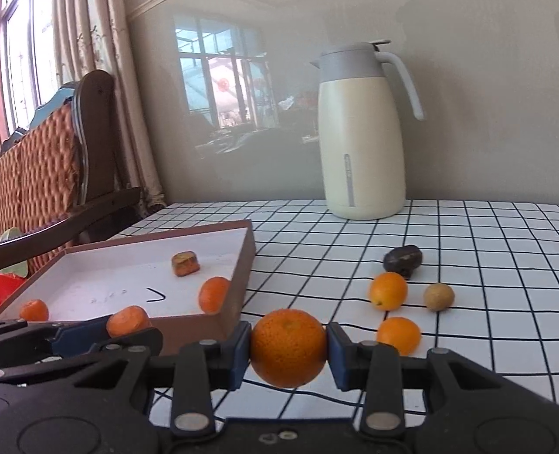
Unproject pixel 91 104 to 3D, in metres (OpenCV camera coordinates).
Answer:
(-0.457, -0.307, 0.658)

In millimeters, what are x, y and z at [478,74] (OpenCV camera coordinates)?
(328, -264, 426)

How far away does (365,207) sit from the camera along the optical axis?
0.463 meters

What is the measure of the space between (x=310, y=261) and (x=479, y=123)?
1.247 ft

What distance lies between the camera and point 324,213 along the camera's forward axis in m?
0.535

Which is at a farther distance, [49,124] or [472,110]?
[49,124]

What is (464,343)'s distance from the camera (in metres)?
0.209

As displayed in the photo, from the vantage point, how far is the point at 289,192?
0.671 meters

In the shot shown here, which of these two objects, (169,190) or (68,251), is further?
(169,190)

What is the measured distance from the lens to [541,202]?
441 millimetres

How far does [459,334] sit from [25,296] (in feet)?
1.678

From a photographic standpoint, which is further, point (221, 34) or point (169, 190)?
point (169, 190)

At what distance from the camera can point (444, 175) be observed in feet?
1.699

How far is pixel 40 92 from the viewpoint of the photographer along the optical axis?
45.85 inches

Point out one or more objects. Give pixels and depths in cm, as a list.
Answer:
- orange woven cushion (31,183): 80.1 cm
- small orange citrus (388,290): 25.7 cm
- dark brown oval fruit (402,260): 30.1 cm
- tan round fruit (439,296): 24.4 cm
- grey lid (351,64): 40.8 cm

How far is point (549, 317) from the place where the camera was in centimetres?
20.1

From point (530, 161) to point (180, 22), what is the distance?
781 millimetres

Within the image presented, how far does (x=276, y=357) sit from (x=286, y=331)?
1.1 centimetres
